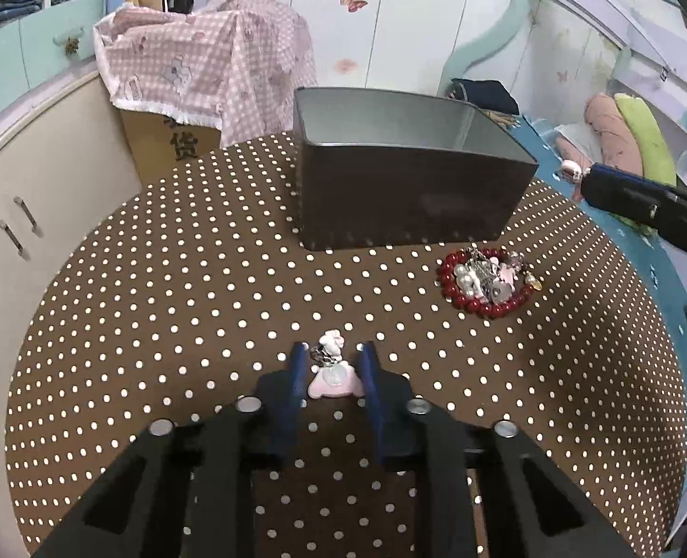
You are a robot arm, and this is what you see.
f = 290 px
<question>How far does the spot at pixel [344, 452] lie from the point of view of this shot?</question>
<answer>10.8 centimeters</answer>
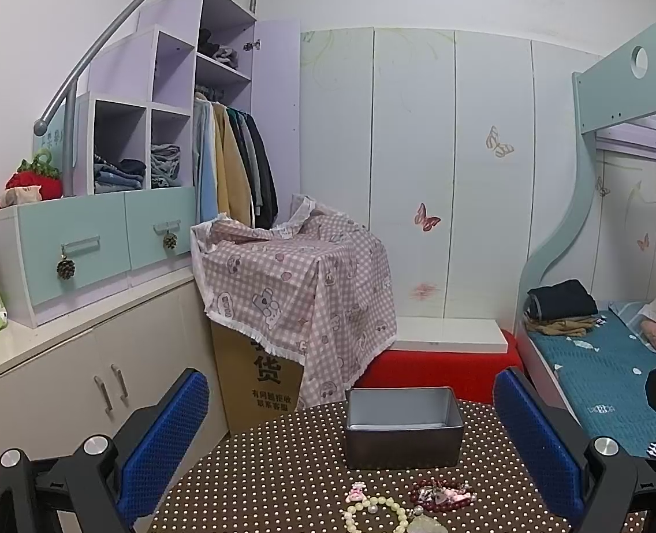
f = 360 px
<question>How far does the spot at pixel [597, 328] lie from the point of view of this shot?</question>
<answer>133.2 centimeters</answer>
